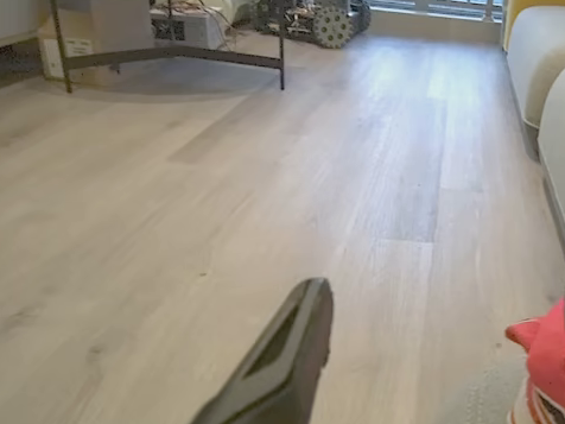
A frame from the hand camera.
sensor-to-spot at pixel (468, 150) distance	1.7 m
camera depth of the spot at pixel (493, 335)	0.9 m
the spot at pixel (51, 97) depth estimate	2.2 m
